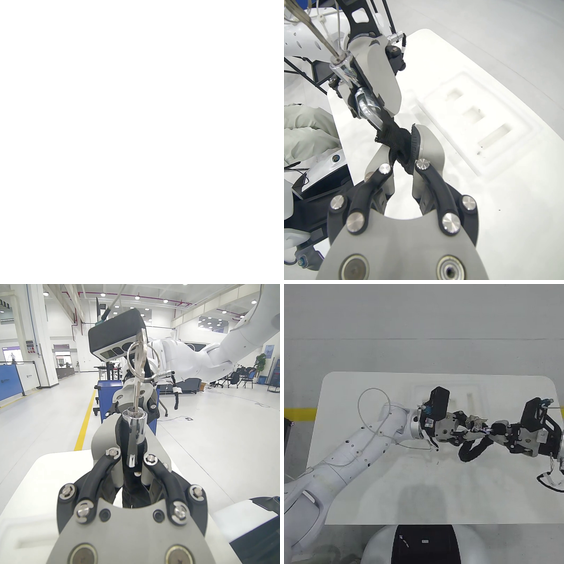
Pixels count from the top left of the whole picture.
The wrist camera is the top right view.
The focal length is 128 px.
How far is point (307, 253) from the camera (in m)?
0.598
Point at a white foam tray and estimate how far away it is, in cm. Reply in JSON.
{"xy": [509, 159], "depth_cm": 33.4}
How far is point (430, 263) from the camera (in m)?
0.046
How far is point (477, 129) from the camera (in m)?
0.357
